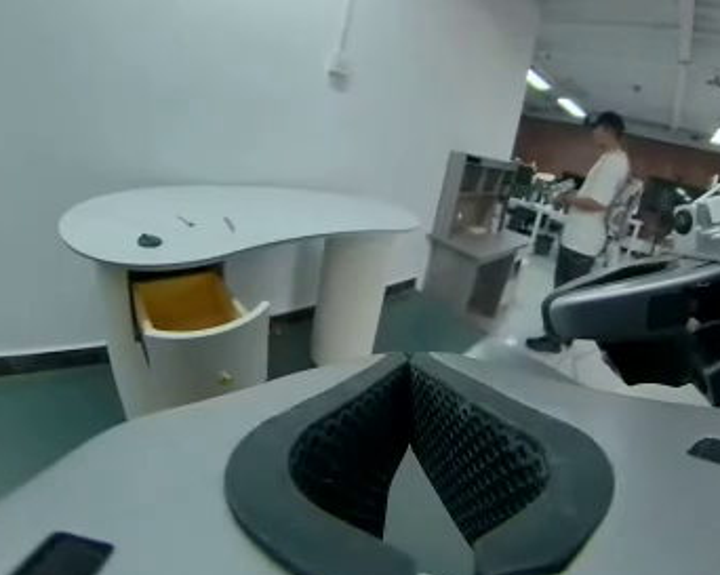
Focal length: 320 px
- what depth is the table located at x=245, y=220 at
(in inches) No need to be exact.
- 37 in
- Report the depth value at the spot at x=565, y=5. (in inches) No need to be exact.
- 68 in
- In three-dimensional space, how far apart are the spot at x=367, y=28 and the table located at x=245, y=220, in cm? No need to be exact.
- 112 cm
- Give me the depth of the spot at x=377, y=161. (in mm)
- 1644 mm
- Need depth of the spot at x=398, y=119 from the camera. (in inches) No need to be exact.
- 62 in
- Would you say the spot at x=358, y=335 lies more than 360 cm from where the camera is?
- Nope
